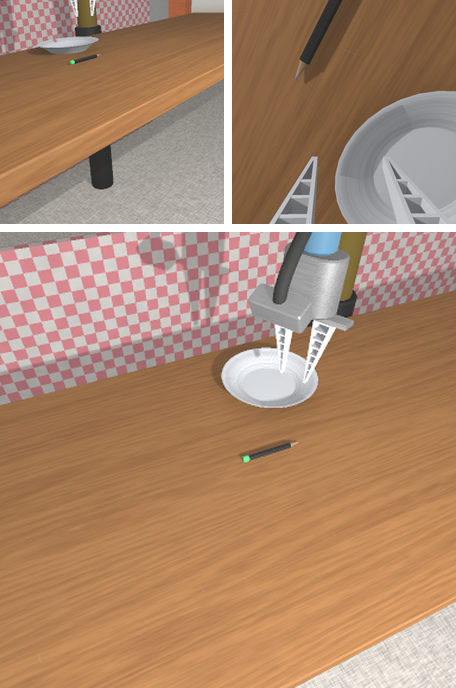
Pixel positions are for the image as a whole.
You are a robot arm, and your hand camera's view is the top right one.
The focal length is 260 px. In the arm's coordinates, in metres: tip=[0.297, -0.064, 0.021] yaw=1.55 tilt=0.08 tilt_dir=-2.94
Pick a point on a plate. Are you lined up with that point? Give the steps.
Plate: at (438, 159)
Going straight down, the gripper lands at: (344, 111)
Offset right in the picture ≈ 0.081 m
Offset up in the picture ≈ -0.041 m
Picture right, in the arm's axes = (cos(yaw), sin(yaw)) = (cos(1.55), sin(1.55)) = (0.021, 1.000)
Picture up, in the arm's axes = (-sin(yaw), cos(yaw)) = (-1.000, 0.021)
Move = offset right · picture right + offset up · picture up = 0.081 · (0.021, 1.000) + (-0.041) · (-1.000, 0.021) = (0.043, 0.080) m
Target = tip + move = (0.297, -0.064) + (0.043, 0.080) = (0.340, 0.016) m
Distance to move = √(0.043² + 0.080²) = 0.091 m
Lined up (within 0.02 m)? 0.091 ≥ 0.02, so no
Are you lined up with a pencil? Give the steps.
Pencil: at (318, 35)
Going straight down, the gripper lands at: (344, 111)
Offset right in the picture ≈ -0.019 m
Offset up in the picture ≈ 0.058 m
Picture right, in the arm's axes = (cos(yaw), sin(yaw)) = (cos(1.55), sin(1.55)) = (0.021, 1.000)
Picture up, in the arm's axes = (-sin(yaw), cos(yaw)) = (-1.000, 0.021)
Move = offset right · picture right + offset up · picture up = -0.019 · (0.021, 1.000) + 0.058 · (-1.000, 0.021) = (-0.058, -0.018) m
Target = tip + move = (0.297, -0.064) + (-0.058, -0.018) = (0.239, -0.082) m
Distance to move = √((-0.058)² + (-0.018)²) = 0.061 m
Lined up (within 0.02 m)? 0.061 ≥ 0.02, so no
